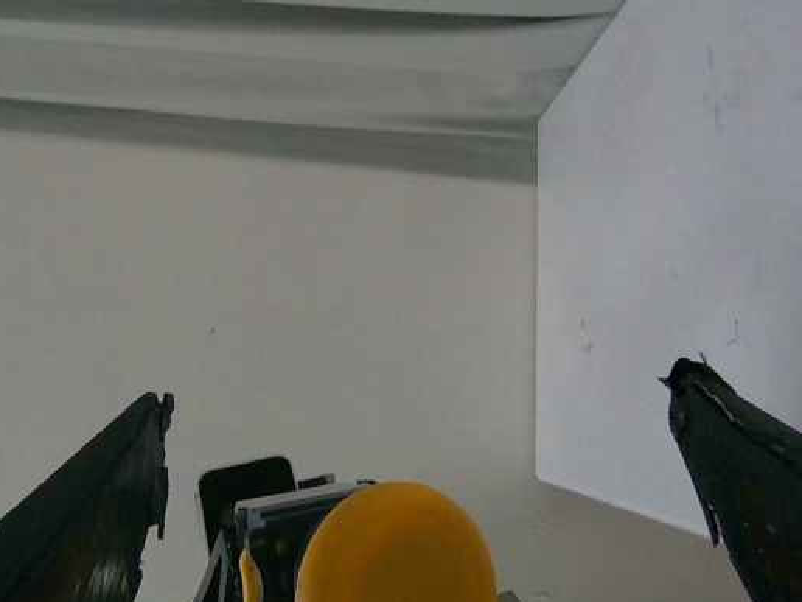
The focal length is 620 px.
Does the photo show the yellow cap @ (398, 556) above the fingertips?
no
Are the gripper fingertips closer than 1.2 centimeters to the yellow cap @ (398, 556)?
no
